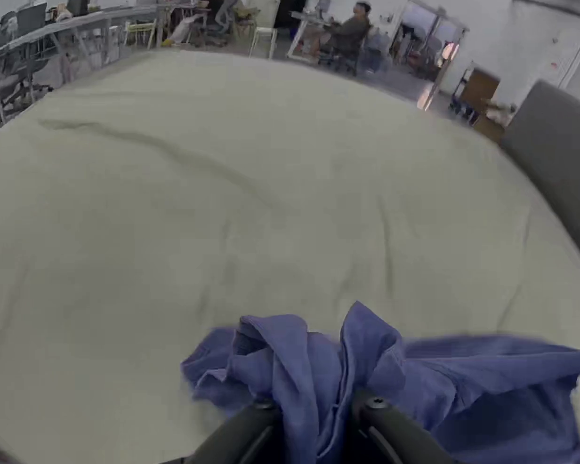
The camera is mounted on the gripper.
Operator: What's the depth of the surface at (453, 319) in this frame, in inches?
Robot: That's 11.3 inches.
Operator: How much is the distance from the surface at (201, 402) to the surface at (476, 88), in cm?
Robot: It comes to 604.7 centimeters.
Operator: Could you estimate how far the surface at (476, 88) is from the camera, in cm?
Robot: Depth: 394.9 centimeters.
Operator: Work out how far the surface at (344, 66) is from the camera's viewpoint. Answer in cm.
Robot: Approximately 384.8 centimeters.
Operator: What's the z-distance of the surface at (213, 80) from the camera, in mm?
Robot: Depth: 746 millimeters.
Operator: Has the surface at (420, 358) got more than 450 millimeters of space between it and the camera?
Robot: no
